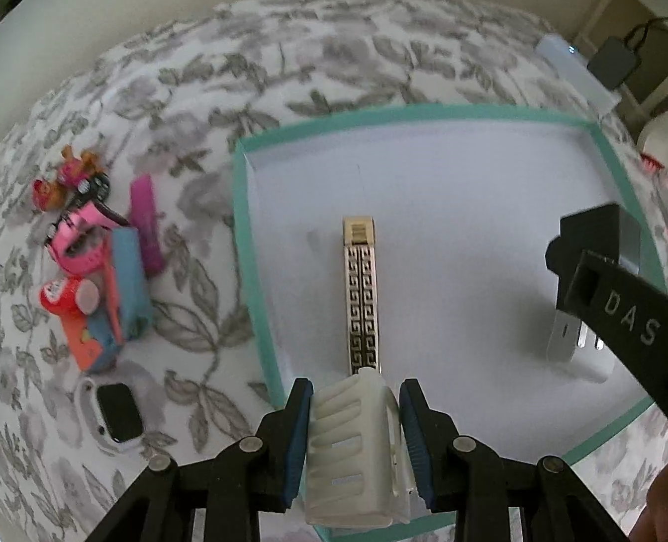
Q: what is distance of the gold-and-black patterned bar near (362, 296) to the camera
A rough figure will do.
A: Looks like 14 cm.
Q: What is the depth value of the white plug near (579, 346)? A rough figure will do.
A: The camera is 12 cm from the white plug near (579, 346).
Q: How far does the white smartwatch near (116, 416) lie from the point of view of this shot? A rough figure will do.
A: Roughly 13 cm from the viewpoint.
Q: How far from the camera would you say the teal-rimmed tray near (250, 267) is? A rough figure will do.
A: Looks like 15 cm.
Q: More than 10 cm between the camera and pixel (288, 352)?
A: yes
